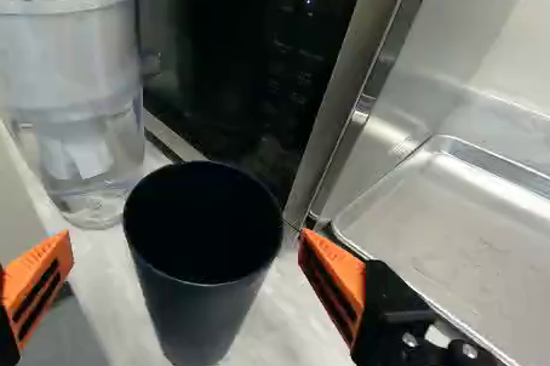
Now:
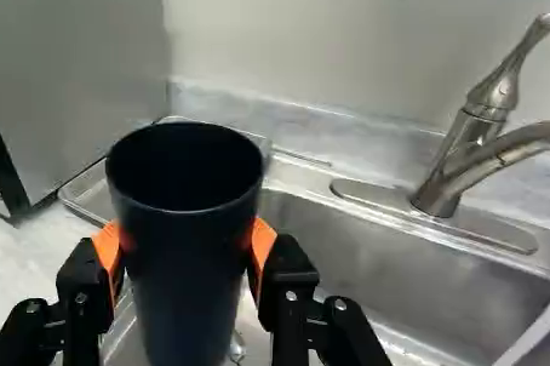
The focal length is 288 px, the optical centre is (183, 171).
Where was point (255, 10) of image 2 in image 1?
out of view
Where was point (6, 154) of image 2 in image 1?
[336, 180]
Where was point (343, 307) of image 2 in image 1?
on the gripper
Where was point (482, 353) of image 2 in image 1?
out of view
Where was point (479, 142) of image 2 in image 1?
out of view
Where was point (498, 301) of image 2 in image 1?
out of view
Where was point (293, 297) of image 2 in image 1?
on the gripper
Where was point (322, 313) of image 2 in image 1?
on the gripper
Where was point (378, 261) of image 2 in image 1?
out of view
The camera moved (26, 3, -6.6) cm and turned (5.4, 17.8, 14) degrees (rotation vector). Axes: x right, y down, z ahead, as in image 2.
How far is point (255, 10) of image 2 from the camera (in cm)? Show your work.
Same point in image 1: out of view, so can't triangulate
Depth by eye ≈ 49.5 cm
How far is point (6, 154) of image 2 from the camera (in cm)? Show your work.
Same point in image 1: (336, 180)
Lens distortion: small
With the camera's turn undone = (336, 180) rotated by (-5.4, -17.8, -14) degrees = (237, 182)
Parallax in x = 237 − 6 = 231 px
Pixels from centre = 237 − 183 = 54 px
Depth = (focal length × move right − pixels from centre × move ahead) ÷ parallax = (288 × 26 − 54 × (-6.6)) ÷ 231 = (7488 − (-356.4)) ÷ 231 = 7844.4 ÷ 231 = 34.0 cm
